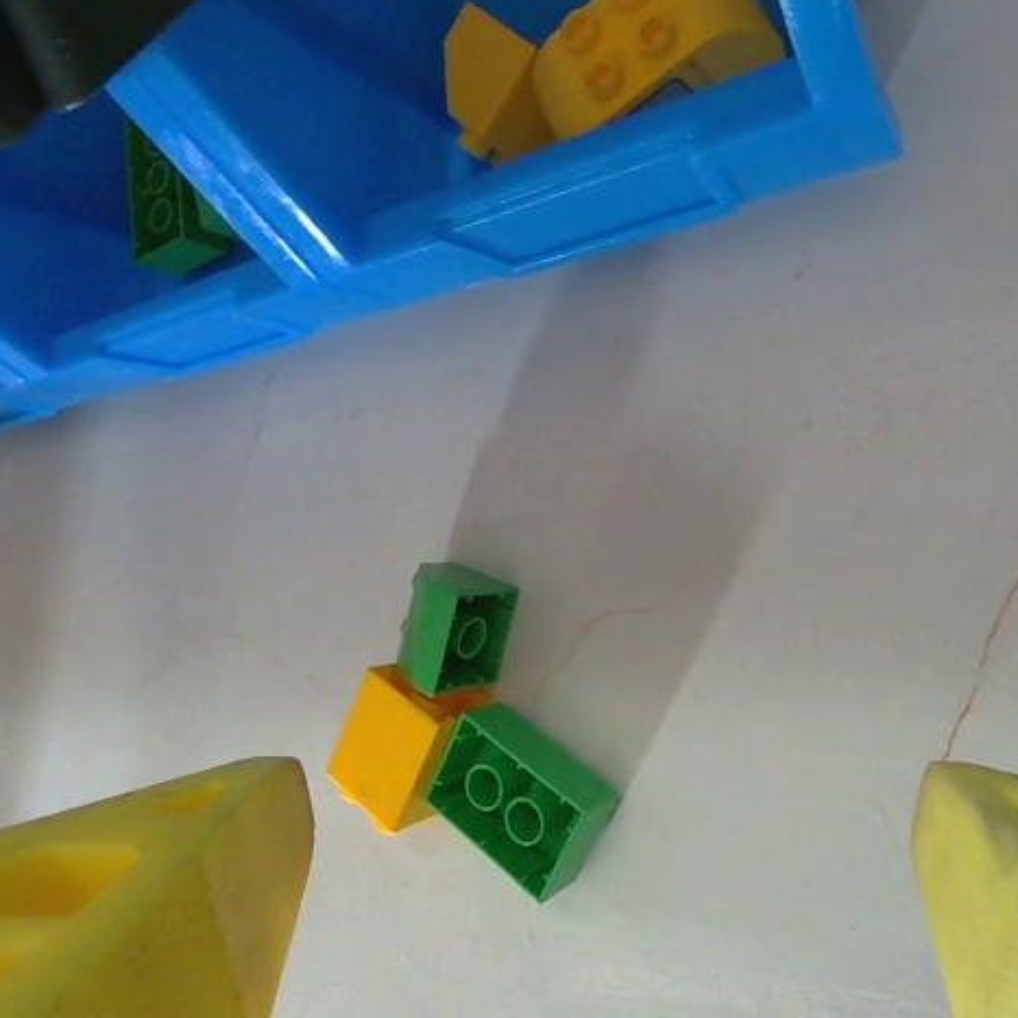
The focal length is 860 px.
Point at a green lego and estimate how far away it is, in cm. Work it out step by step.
Pixel: (530, 805)
Edge pixels: (449, 744), (587, 853)
Size in the image = sqrt((587 - 449)^2 + (853 - 744)^2) = 176 px
True size ≈ 5.1 cm
Distance = focal length * true size / size in the image = 860 * 5.1 / 176 = 24.9 cm
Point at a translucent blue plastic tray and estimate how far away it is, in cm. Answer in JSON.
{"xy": [293, 92], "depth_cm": 22.0}
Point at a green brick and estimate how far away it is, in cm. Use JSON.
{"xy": [182, 234], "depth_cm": 31.6}
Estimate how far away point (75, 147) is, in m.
0.326
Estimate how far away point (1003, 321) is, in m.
0.206
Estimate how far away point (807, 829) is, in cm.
22.2
